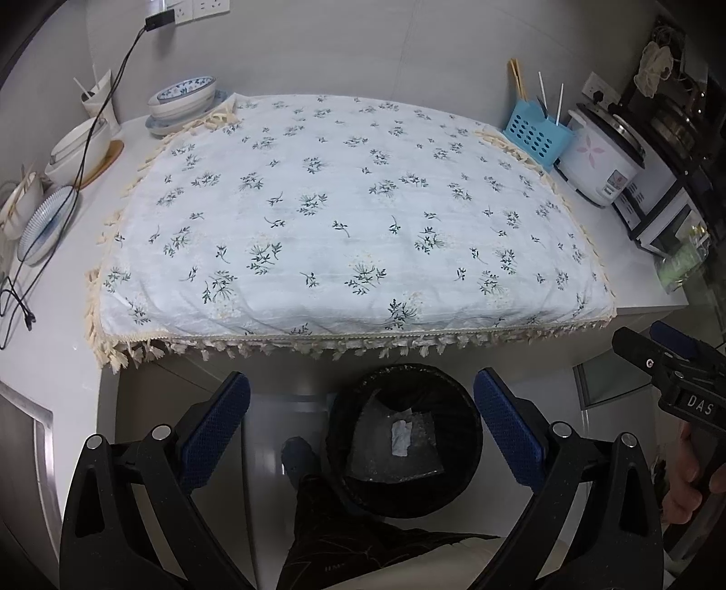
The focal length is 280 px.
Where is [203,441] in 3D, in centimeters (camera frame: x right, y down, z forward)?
(-4.9, 4.5, 6.8)

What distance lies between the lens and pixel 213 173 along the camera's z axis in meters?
0.354

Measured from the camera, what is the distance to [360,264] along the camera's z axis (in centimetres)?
31.0

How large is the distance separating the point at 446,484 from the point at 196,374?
0.561 metres

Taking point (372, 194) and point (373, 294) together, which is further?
point (372, 194)

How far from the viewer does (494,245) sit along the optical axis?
360 mm

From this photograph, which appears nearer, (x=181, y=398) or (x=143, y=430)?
(x=143, y=430)

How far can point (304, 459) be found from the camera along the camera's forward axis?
2.851ft

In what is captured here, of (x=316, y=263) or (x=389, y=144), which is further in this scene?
(x=389, y=144)

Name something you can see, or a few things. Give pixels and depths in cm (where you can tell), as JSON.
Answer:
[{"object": "tabletop", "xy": [649, 291]}, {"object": "crumpled white paper scrap", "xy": [400, 437], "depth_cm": 53.6}, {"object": "blue-flowered white cloth", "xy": [350, 218], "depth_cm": 34.1}]

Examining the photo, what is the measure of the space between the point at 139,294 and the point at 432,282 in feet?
1.115

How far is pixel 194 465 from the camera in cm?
6.1

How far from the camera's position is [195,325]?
0.263 m

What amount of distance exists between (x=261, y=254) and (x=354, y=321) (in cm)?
12.8

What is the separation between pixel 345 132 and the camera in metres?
0.446

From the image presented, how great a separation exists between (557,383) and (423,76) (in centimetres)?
150.9

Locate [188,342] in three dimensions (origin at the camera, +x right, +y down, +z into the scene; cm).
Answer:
(-20.8, 5.4, 29.0)

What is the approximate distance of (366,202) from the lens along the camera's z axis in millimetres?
359
